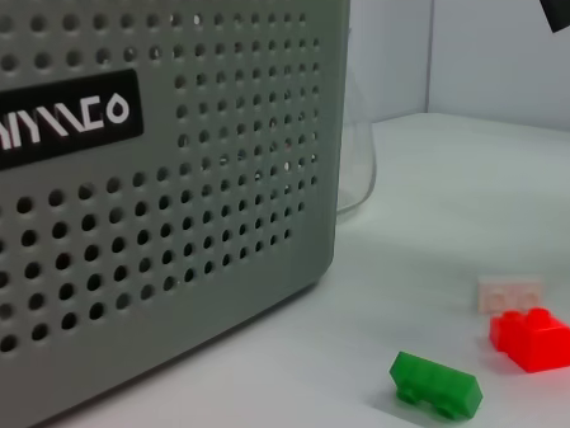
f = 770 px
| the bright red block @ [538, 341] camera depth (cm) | 31.0 |
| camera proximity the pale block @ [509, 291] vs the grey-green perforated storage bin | grey-green perforated storage bin |
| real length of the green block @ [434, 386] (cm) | 3.4 |
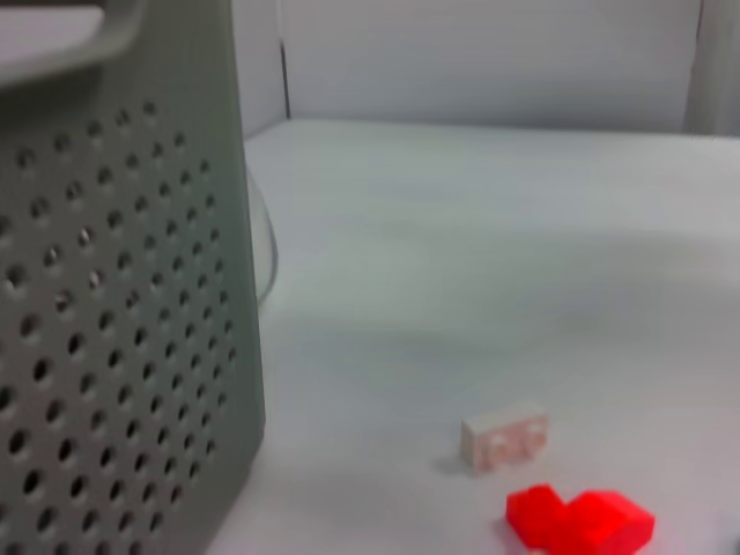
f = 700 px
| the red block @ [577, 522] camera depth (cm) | 20.9 |
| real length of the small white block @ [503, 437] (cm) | 3.3 |
